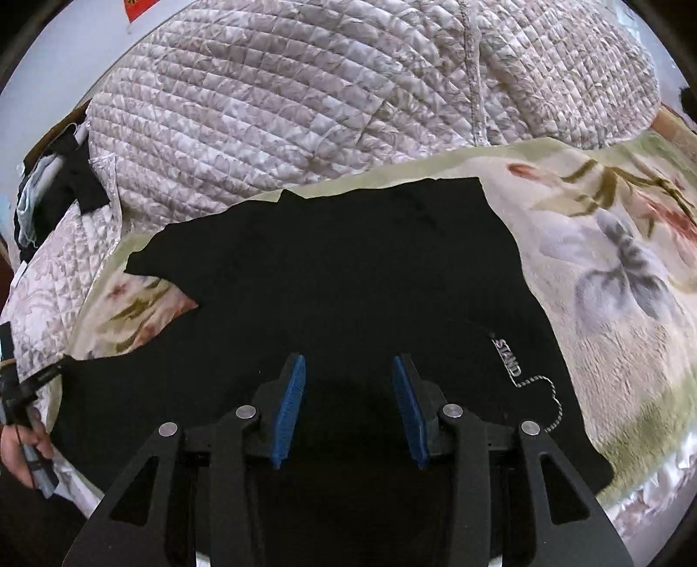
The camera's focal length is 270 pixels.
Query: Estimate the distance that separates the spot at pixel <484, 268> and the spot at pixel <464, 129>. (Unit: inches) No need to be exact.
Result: 13 in
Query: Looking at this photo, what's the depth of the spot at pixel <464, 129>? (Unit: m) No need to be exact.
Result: 0.38 m
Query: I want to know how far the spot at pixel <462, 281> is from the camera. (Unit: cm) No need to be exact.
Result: 19 cm
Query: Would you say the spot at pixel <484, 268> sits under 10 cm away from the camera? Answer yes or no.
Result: no
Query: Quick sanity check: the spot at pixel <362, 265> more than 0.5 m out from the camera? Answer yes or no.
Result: no
